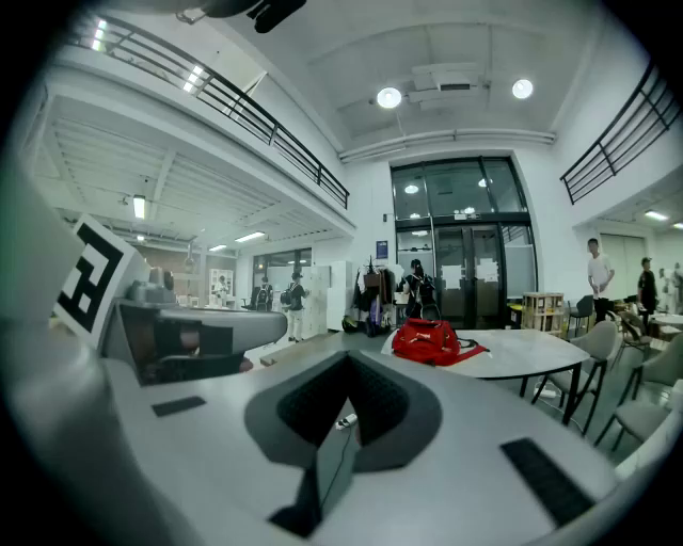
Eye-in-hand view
Now find how far the surface at [326, 159] is from the surface at [486, 362].
A) 6.9ft
B) 15.0ft
B) 15.0ft

What's the front-to-back distance from the surface at [422, 289] to the surface at [365, 181], relative to the camera?
A) 3.6ft
B) 6.4ft
B) 6.4ft

Quick one: depth of the surface at [404, 241]?
A) 8.3ft
B) 12.7ft
B) 12.7ft

6ft — is the surface at [326, 159] closer than that to the camera?
A) No
B) Yes
A) No

I'm wondering how far the surface at [328, 160] is from the surface at [422, 289].
A) 21.9ft
B) 12.3ft
B) 12.3ft

How far off is the surface at [486, 362] from whoever took this picture?
A) 1.8ft
B) 1.1ft
C) 3.0ft
A) 1.8ft

From where this photo was taken, how far away is the surface at [328, 160]?
A) 11.9ft
B) 17.4ft
A) 11.9ft

What is the depth value of the surface at [460, 173]?
A) 33.0ft
B) 11.0ft
C) 19.1ft
B) 11.0ft

